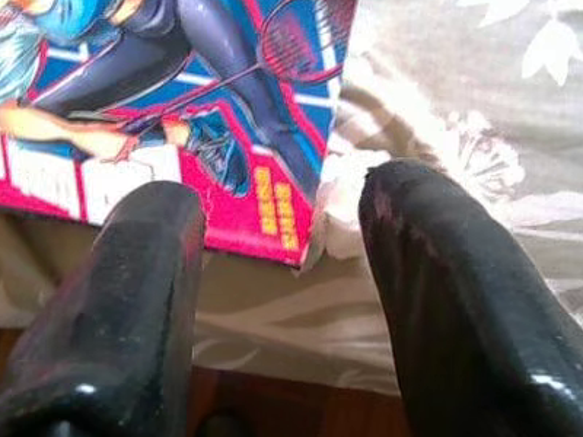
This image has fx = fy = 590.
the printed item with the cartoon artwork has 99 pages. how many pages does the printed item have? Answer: it has 99 pages.
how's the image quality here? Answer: it's a bit soft and grainy, with the right side looking washed out by bright light.
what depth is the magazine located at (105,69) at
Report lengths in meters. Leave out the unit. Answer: 0.251
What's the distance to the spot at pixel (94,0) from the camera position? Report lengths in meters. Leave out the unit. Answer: 0.252
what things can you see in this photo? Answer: there's a colourful illustrated comic or magazine, a pale floral cloth, two black gripper fingers and a bit of dark reddish-brown surface at the bottom.
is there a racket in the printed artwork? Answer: yes, there is
